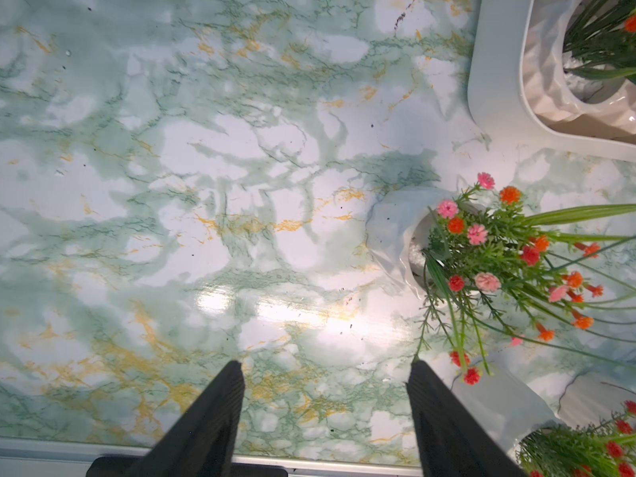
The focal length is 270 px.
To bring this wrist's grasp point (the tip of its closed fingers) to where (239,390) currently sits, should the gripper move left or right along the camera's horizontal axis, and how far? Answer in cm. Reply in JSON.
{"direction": "left", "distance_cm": 2.9}

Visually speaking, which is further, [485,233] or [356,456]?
[356,456]

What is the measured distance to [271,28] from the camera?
22.7 cm

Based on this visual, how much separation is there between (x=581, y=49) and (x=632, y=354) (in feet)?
1.389

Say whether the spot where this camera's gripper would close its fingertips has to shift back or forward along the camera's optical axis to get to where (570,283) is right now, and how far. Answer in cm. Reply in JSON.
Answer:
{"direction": "forward", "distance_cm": 3.6}

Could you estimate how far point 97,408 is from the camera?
0.897 ft

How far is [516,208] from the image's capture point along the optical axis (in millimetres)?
142

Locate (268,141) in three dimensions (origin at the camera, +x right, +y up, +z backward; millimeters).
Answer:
(-46, 86, -247)

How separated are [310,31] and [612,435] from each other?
40.9 cm

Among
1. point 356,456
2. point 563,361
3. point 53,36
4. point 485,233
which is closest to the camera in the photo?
point 485,233

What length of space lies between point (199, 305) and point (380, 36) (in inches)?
11.74

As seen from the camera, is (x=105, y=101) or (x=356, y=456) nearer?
(x=105, y=101)

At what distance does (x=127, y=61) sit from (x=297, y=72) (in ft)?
0.467

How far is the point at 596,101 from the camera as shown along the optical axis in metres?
0.213

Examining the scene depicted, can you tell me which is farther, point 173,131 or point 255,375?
point 255,375

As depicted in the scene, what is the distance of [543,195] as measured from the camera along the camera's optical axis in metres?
0.304

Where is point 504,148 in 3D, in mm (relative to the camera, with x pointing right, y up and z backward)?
(205, 92, -285)

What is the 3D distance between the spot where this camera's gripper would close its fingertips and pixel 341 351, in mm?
220

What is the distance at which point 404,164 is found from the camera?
0.271 meters

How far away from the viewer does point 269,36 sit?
0.749ft

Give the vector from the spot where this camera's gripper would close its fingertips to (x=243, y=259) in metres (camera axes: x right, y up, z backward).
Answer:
(-0.074, 0.027, -0.168)

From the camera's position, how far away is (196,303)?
26.7cm

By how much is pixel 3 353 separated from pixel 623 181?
0.682m

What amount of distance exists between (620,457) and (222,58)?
1.466 ft

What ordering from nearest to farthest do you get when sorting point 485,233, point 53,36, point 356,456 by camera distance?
point 485,233
point 53,36
point 356,456

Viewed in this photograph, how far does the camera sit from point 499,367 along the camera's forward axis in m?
0.343

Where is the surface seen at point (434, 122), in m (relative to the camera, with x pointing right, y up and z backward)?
(0.120, 0.112, -0.267)
